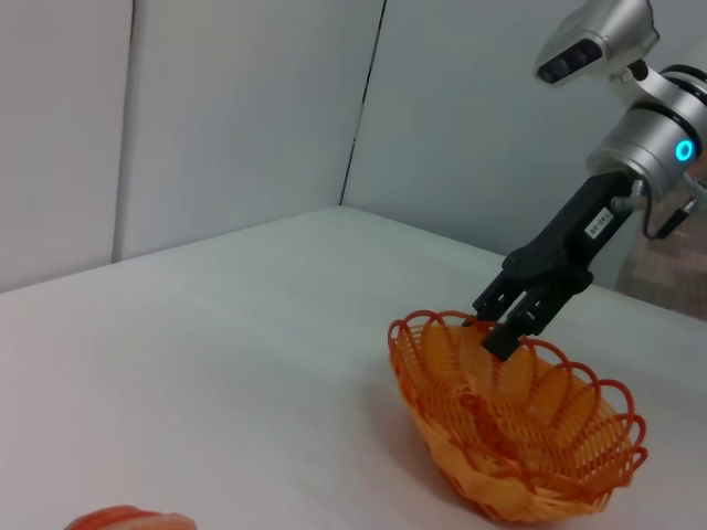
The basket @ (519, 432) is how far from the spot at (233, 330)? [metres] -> 0.203 metres
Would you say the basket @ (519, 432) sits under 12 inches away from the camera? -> No
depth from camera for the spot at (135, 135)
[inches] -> 19.9 inches
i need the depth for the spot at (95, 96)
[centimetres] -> 46.1 centimetres
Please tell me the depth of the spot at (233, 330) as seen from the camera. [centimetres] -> 47.4 centimetres
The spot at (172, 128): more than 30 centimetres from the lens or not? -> Yes
